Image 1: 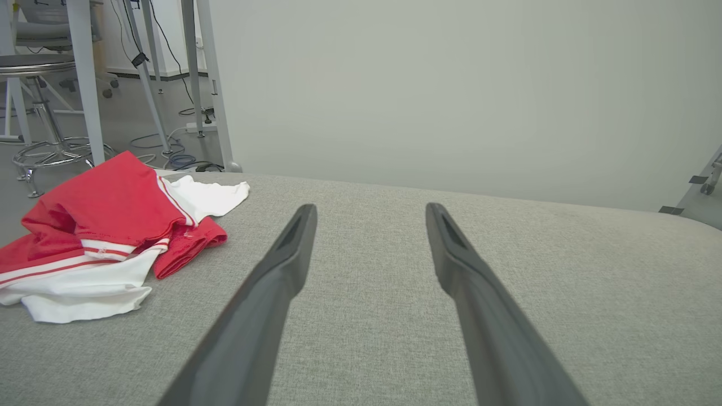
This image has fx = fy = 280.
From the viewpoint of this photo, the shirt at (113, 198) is 0.284 meters away.
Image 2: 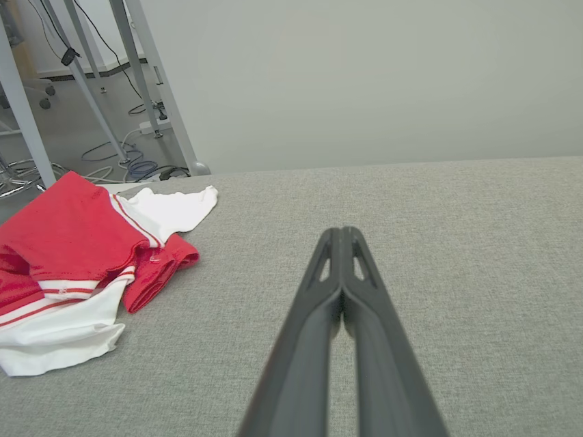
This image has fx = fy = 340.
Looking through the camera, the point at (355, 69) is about 0.593 meters away.
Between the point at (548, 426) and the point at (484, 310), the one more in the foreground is the point at (548, 426).
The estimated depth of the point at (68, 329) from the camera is 0.277 meters.
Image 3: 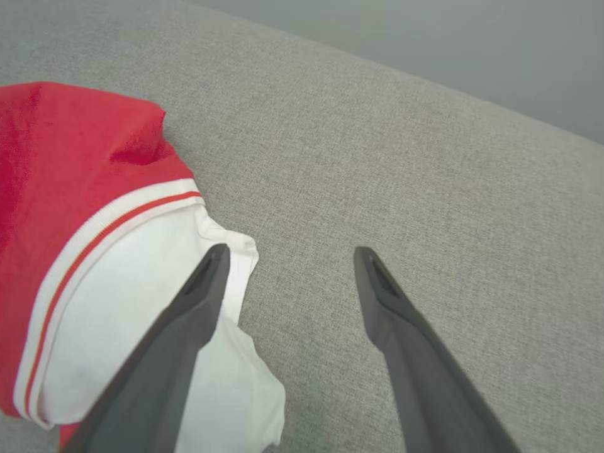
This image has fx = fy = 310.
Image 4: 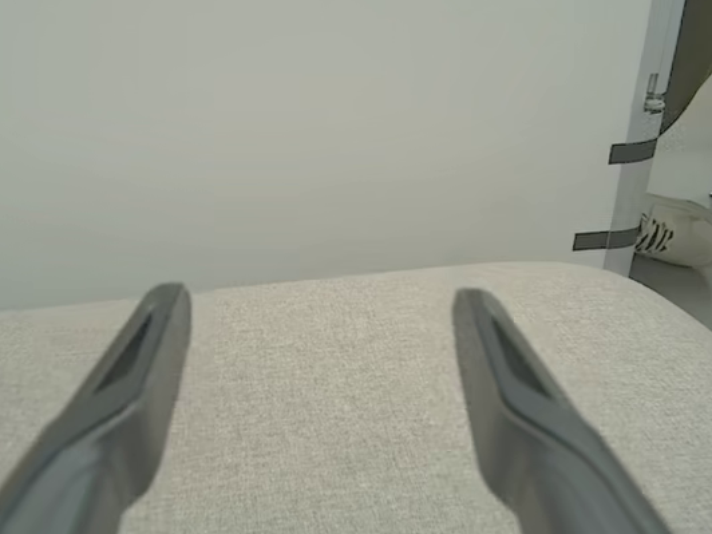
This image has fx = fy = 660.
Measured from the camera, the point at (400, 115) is 0.617 meters away.
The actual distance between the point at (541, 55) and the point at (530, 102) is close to 0.043 meters.
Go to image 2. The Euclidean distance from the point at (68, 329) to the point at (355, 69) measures 0.559 meters.
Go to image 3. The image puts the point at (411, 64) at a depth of 0.496 meters.
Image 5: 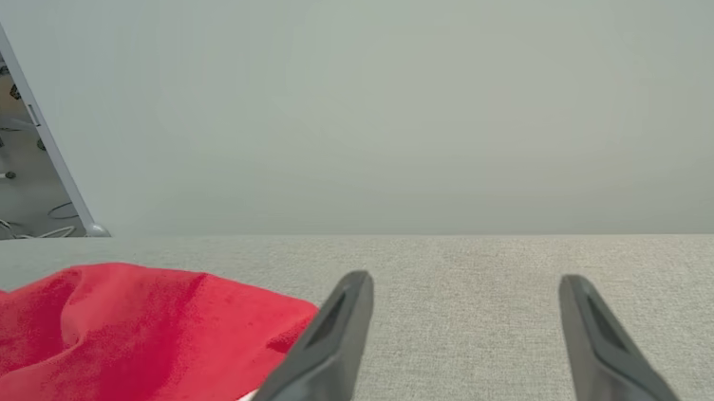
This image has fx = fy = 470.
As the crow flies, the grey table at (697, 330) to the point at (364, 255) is 0.267 meters.
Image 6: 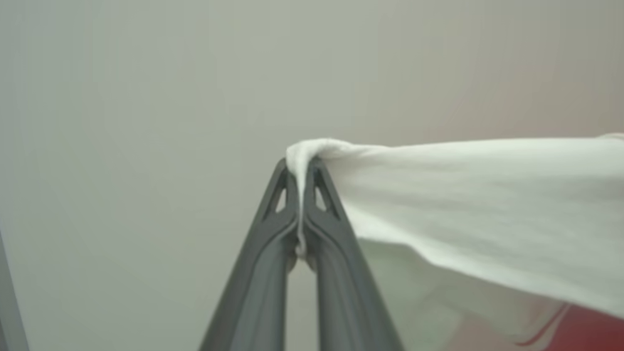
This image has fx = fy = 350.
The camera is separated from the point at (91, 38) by 0.259 meters.
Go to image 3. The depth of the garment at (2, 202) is 0.144 meters.
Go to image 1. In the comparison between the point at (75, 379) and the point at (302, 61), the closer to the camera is the point at (75, 379).
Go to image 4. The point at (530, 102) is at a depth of 0.627 meters.
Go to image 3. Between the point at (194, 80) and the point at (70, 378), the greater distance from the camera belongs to the point at (194, 80).
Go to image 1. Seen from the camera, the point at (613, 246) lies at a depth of 0.373 meters.
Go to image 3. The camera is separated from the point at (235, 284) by 0.168 meters.
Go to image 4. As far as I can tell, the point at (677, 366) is 0.392 meters from the camera.
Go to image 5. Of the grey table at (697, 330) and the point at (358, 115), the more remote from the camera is the point at (358, 115).
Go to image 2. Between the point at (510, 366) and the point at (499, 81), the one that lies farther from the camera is the point at (499, 81).
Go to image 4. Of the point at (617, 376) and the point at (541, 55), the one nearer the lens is the point at (617, 376).
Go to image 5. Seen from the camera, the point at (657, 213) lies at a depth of 0.548 meters.
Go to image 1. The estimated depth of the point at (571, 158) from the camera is 0.643 meters.
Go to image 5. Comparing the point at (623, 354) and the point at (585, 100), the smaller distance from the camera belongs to the point at (623, 354).
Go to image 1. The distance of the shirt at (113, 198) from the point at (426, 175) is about 0.612 meters.
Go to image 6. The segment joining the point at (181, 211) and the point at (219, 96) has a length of 0.126 meters.
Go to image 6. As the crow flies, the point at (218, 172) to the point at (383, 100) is 0.175 meters.
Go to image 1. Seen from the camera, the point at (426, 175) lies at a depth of 0.713 meters.
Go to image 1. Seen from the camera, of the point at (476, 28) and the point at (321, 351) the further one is the point at (476, 28).
